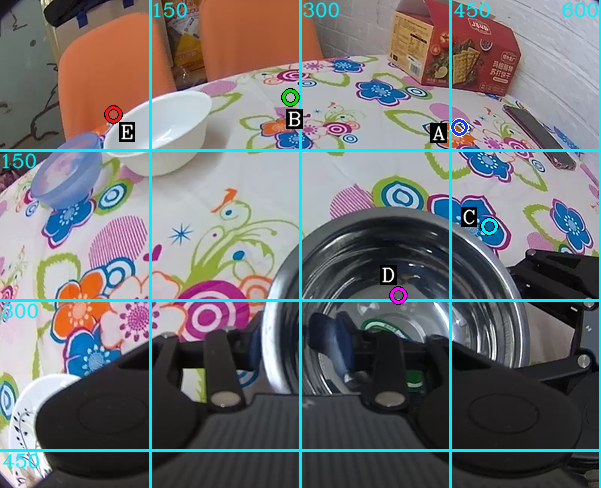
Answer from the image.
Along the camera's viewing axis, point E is 56.5 cm out.
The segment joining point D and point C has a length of 12.7 cm.
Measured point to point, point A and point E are 81.7 cm apart.
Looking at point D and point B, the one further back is point B.
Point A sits 30.2 cm from the camera.
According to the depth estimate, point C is 21.2 cm from the camera.
